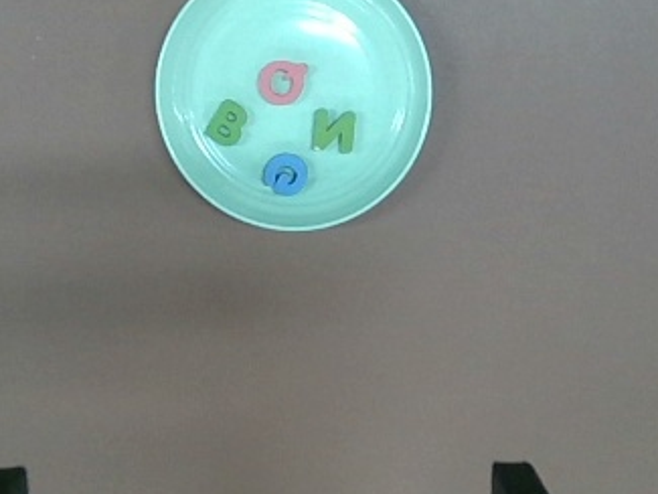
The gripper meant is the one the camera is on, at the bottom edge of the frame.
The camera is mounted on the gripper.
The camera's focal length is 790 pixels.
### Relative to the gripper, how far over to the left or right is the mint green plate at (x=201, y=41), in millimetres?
It's 66 millimetres left.

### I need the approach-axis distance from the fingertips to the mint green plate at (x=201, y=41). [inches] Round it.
That'd be 17 inches.

